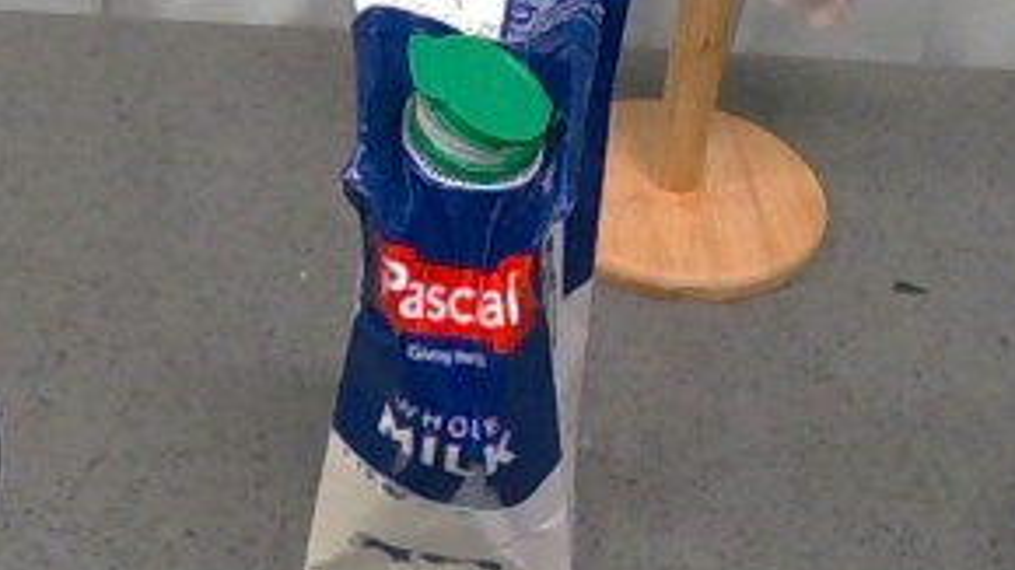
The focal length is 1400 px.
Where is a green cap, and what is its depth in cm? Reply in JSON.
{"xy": [484, 117], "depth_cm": 29.4}
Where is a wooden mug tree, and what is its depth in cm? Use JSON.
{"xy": [715, 215], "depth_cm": 58.1}
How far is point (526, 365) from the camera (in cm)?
30.5
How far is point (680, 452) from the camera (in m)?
0.484
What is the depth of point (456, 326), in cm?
29.9
